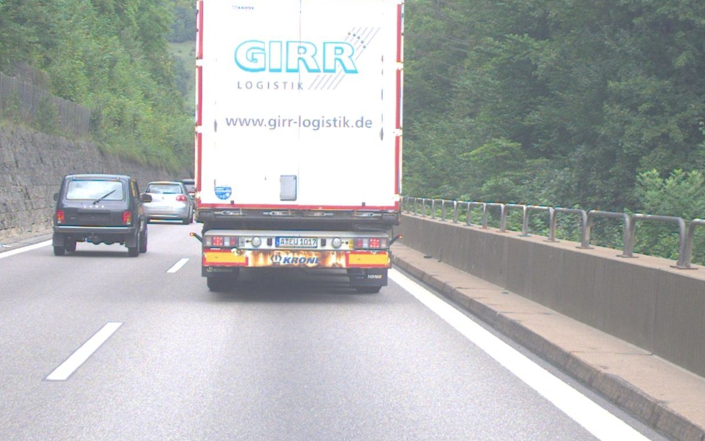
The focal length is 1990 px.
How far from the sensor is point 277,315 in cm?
2216

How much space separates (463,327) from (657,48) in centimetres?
2900

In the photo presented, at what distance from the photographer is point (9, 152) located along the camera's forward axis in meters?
47.2

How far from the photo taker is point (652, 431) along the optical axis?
12.3m

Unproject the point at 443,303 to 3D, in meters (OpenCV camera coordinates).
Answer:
(1.15, 1.02, 24.97)

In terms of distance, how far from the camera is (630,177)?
4787 cm

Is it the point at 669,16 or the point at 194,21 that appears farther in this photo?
the point at 669,16

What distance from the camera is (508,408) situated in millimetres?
13517

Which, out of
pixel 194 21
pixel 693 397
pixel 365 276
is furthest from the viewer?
pixel 365 276

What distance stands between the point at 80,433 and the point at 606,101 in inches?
1684

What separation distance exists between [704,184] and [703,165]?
2.97 meters

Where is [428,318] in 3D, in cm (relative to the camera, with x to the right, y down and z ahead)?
(85, 109, 2215)

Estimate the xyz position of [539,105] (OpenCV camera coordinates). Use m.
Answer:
(6.91, -4.23, 73.62)

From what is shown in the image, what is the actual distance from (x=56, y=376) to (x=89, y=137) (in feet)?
176

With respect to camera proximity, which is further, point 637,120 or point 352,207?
point 637,120

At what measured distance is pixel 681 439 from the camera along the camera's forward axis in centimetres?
1188

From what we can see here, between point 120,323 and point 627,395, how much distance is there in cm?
805

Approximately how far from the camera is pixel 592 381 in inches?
614

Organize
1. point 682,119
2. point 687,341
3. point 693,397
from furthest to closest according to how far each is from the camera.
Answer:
point 682,119, point 687,341, point 693,397

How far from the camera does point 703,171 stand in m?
45.8

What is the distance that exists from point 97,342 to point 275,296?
767cm

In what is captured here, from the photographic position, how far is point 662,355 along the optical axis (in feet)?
53.0

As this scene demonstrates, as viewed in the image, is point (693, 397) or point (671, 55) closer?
point (693, 397)
